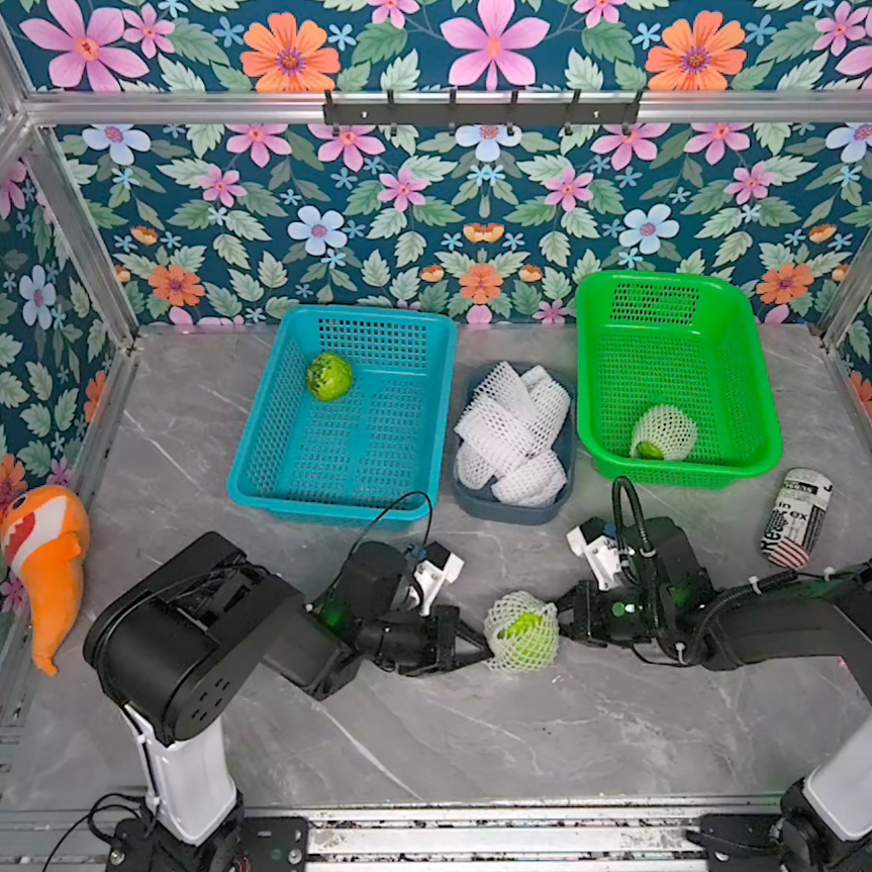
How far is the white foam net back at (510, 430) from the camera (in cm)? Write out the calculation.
Actual span ≈ 19.7 cm
Edges: (509, 498), (512, 362)
Span in the image = √((512 - 509)² + (498 - 362)²) = 136 px
Focal length ≈ 740 px
Depth = focal length × actual span / span in the image = 740 × 19.7 / 136 = 107.2 cm
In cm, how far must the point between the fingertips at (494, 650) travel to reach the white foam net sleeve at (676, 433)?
37.7
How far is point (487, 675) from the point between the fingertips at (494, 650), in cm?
3.0
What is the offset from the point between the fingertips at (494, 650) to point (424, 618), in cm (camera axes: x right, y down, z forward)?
-8.2, -5.0, -4.2
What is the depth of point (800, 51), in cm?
90.8
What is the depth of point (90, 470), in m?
1.094
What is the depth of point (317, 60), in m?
0.912
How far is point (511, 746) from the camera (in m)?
0.823
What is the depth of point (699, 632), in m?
0.687
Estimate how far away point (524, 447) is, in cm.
102.7
